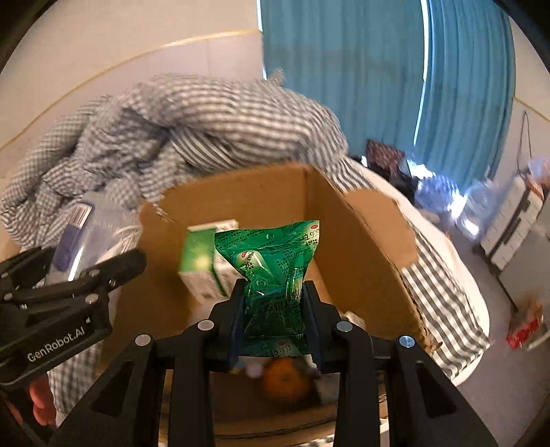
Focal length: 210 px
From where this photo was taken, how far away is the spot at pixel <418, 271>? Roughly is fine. Approximately 29 centimeters.
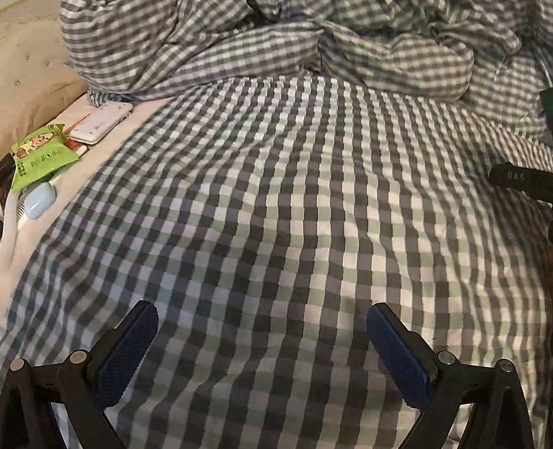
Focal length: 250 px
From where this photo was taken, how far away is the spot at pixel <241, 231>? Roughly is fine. Approximately 17 centimeters.
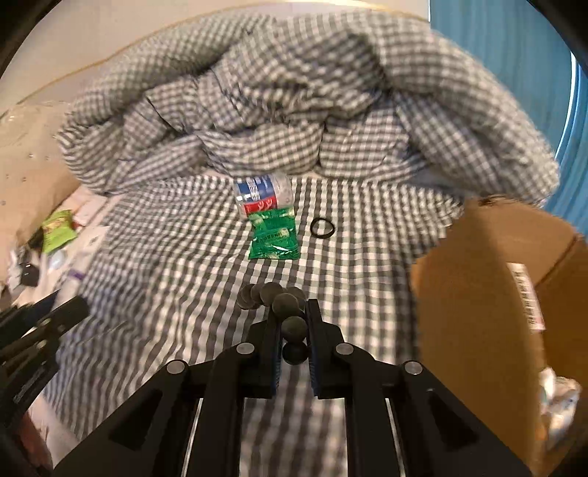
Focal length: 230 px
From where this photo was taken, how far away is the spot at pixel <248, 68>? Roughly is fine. Approximately 29 centimeters.
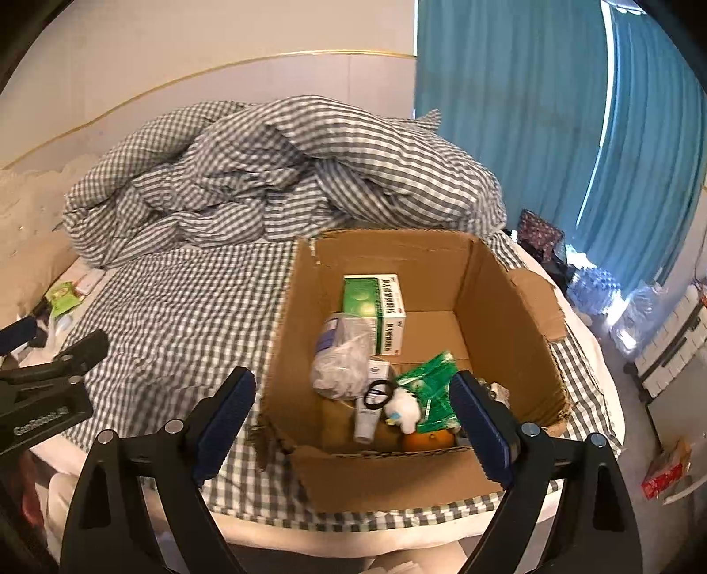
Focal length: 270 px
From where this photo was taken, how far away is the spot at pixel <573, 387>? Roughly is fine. Approximately 29 centimeters.
